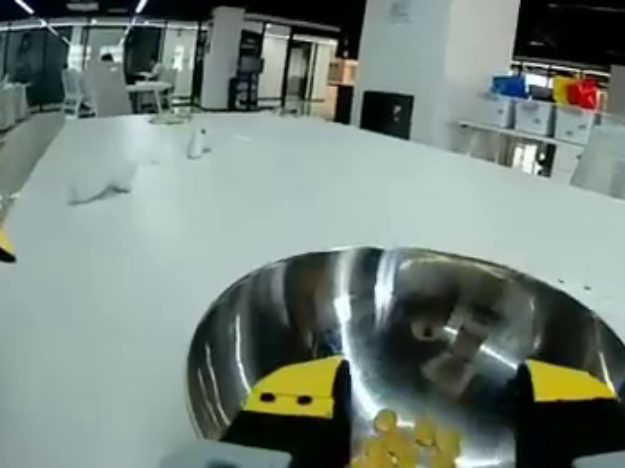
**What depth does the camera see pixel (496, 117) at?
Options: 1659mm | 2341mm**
2341mm

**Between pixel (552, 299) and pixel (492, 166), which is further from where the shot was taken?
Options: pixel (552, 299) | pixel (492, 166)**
pixel (492, 166)

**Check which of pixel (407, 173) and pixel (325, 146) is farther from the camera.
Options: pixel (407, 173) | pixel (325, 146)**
pixel (325, 146)

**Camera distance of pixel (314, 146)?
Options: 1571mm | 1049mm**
1049mm

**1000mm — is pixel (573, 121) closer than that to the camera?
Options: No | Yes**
No

